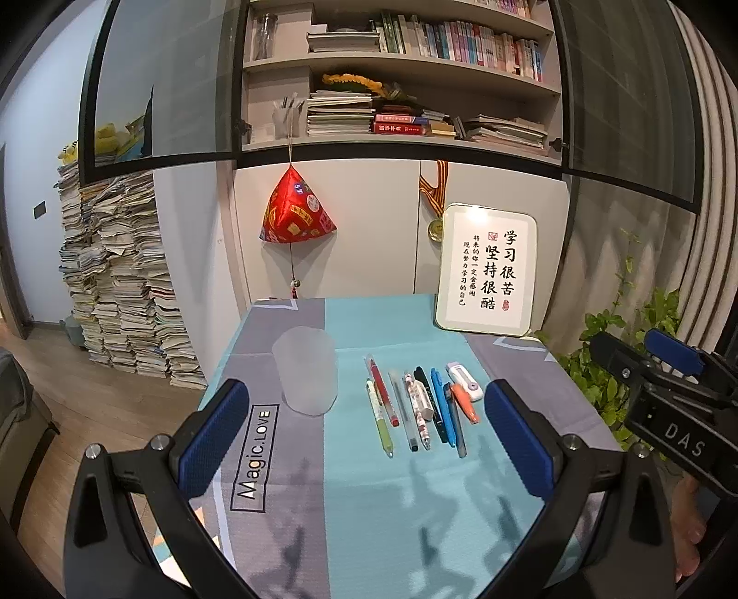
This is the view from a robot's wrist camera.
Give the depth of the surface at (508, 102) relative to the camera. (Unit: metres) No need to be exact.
It's roughly 0.80 m from the lens.
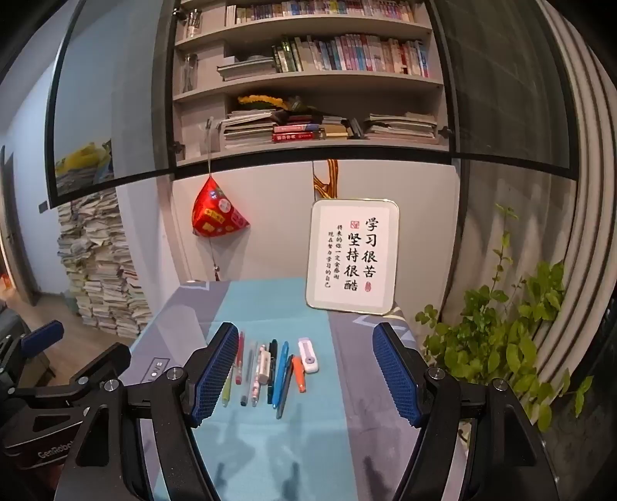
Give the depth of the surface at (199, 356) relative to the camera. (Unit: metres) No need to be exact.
It's roughly 0.08 m from the lens.
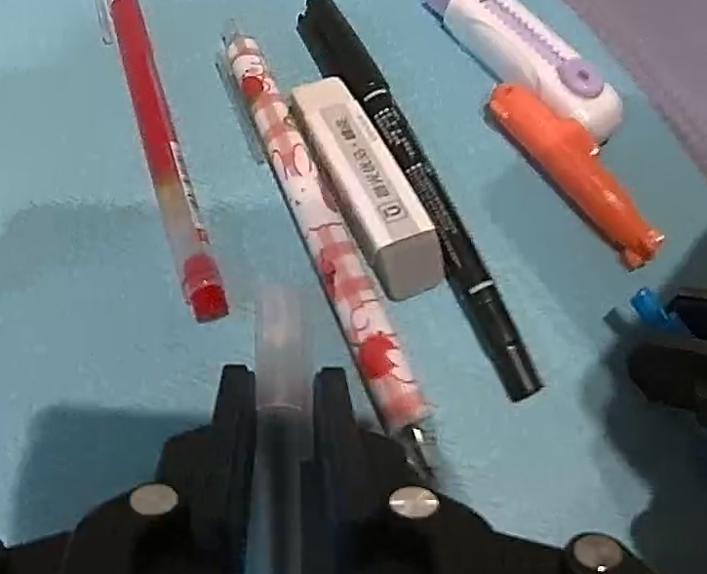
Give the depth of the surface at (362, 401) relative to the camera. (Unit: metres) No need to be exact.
It's roughly 0.13 m from the lens.
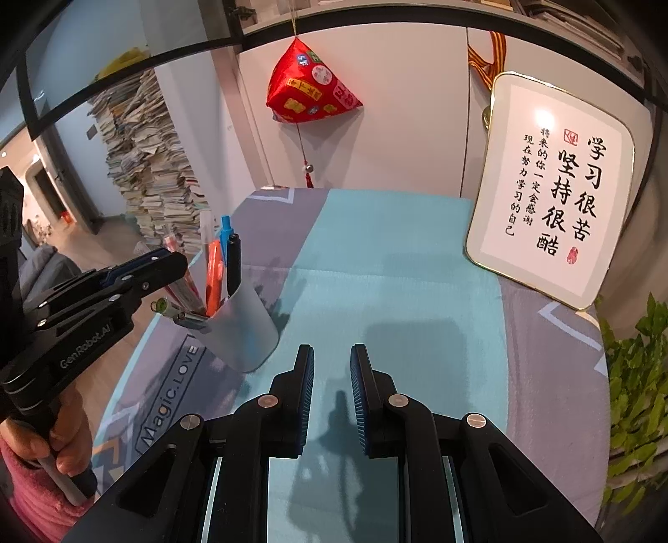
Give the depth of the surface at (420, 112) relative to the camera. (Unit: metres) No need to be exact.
It's roughly 0.43 m from the lens.
